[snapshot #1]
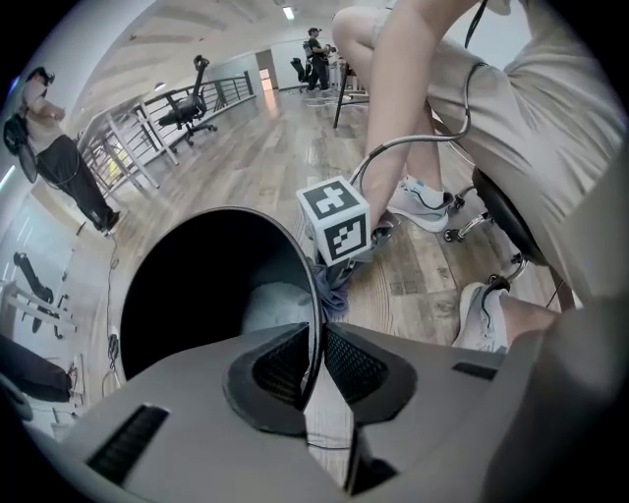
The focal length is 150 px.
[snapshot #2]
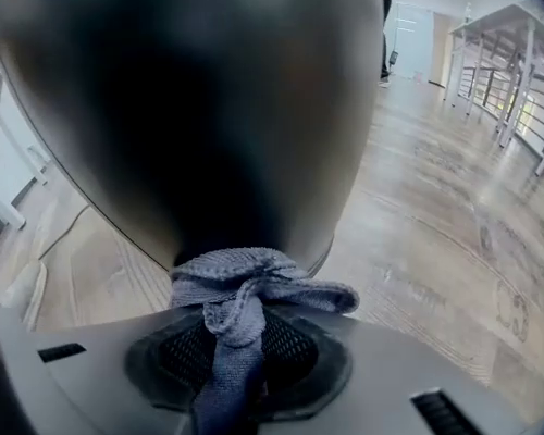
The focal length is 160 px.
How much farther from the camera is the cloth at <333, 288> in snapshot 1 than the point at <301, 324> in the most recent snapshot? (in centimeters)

21.4 centimeters

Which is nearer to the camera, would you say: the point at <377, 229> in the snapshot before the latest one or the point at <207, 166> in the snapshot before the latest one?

The point at <377, 229> in the snapshot before the latest one

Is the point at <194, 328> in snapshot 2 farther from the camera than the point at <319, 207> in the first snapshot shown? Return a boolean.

False

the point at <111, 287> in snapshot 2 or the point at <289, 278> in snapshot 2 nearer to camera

The point at <289, 278> in snapshot 2

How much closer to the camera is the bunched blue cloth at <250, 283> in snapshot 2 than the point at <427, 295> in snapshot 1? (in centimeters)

22.4 centimeters

